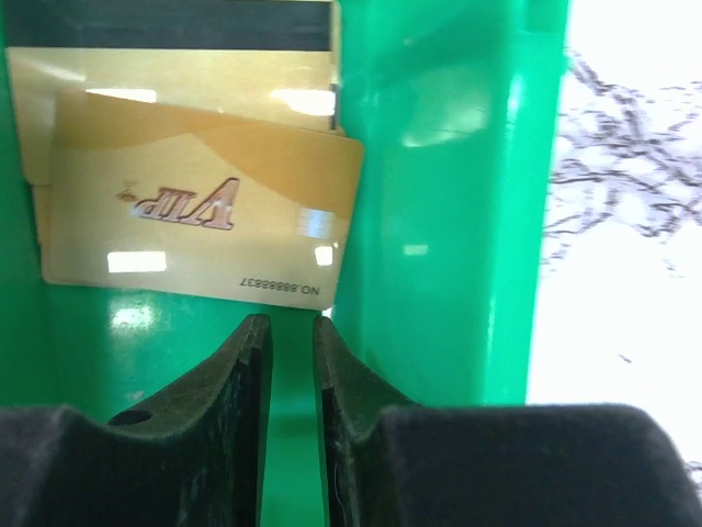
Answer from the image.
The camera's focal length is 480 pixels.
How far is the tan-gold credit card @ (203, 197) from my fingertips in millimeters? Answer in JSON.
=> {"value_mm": 49}
